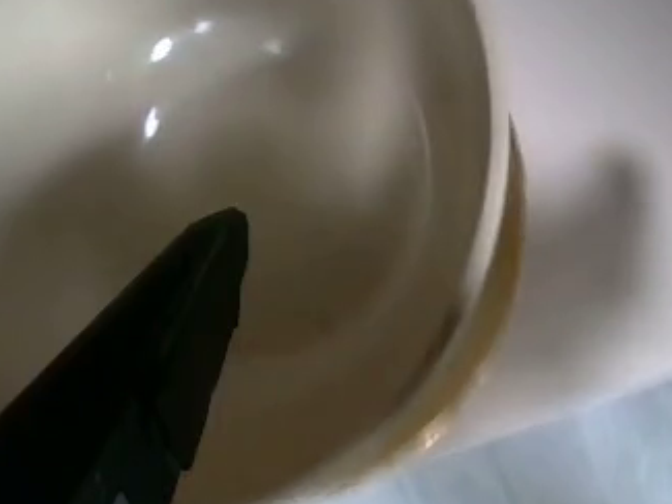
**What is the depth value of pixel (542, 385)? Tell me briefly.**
Estimated at 190 millimeters.

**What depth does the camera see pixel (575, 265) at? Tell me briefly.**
Roughly 193 millimeters from the viewpoint.

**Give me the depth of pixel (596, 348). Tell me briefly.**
Estimated at 186 millimeters.

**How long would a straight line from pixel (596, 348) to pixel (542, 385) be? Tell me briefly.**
~19 millimeters

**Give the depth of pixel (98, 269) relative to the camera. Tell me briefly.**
Maybe 197 millimeters.

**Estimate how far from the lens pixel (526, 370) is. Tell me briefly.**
Estimated at 193 millimeters.

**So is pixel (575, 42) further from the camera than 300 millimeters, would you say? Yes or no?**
No

